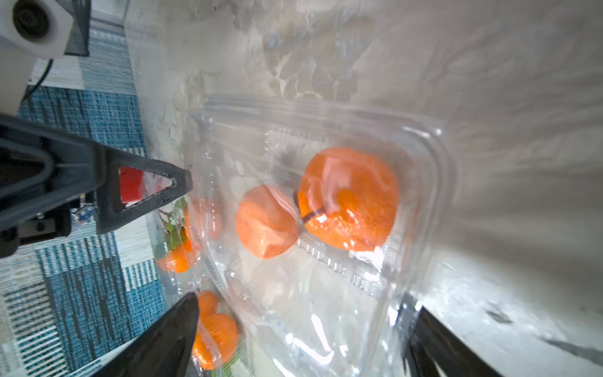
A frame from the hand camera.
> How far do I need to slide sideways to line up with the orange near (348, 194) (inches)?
Right by 1.0 inches.
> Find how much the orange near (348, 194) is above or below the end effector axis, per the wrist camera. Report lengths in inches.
Up by 1.4 inches.
